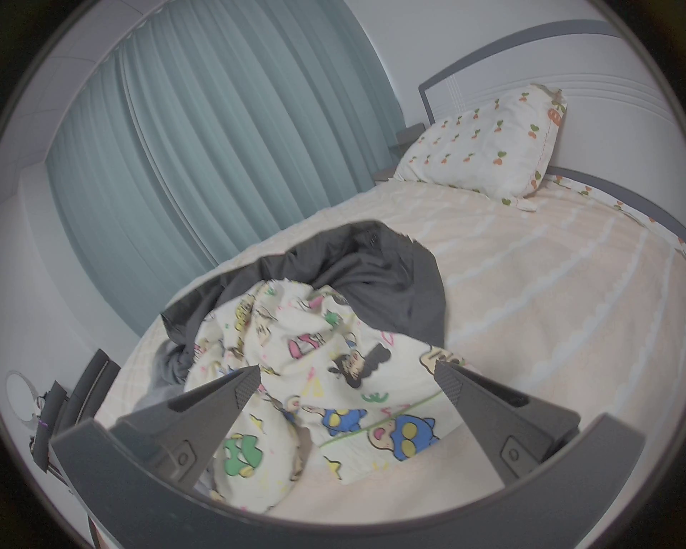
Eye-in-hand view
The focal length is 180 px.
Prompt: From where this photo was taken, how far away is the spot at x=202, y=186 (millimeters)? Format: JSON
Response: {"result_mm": 983}

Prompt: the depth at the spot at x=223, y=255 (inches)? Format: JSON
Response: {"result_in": 48.7}

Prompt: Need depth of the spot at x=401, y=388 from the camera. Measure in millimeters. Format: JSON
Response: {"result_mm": 142}

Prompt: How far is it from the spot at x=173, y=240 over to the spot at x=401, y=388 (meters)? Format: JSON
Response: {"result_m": 1.685}

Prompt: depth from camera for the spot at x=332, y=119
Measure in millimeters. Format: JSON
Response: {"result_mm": 972}

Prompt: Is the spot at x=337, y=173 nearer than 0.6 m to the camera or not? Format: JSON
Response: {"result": false}

